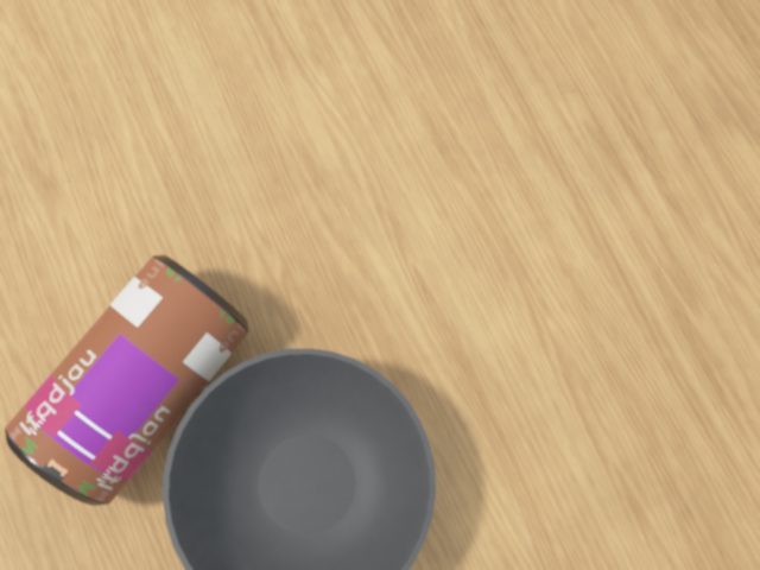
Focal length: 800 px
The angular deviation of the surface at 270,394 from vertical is 41 deg.
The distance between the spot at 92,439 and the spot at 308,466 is 5 inches.
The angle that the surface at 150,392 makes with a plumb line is 51 deg.
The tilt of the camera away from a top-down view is 14 deg.
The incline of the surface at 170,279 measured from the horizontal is 13 deg.
